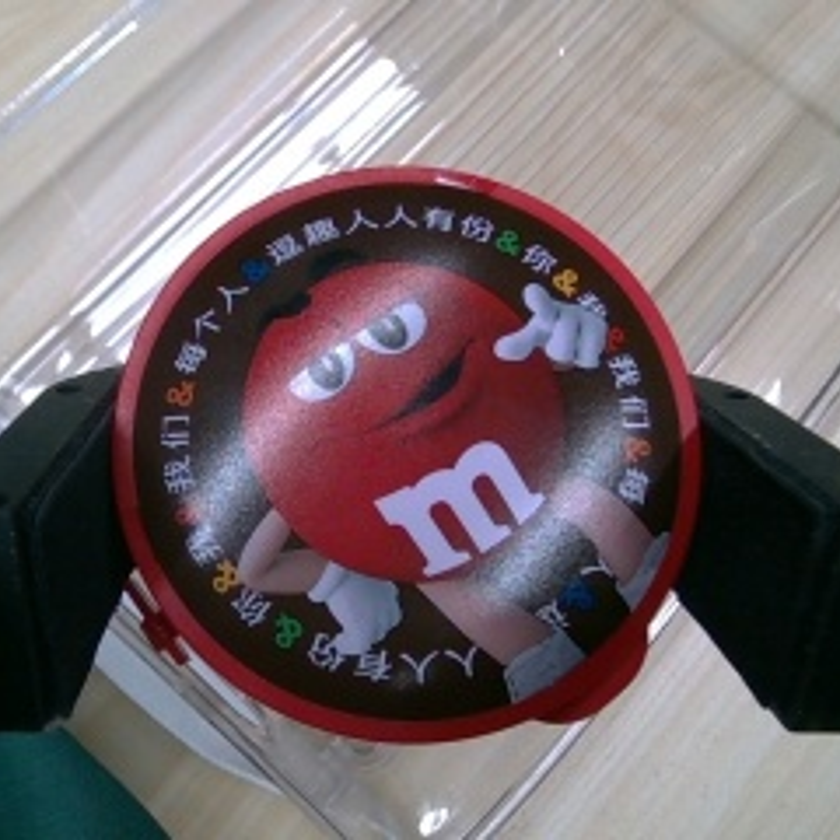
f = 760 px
To grasp the round red candy tin, the gripper must open about 5.7cm.
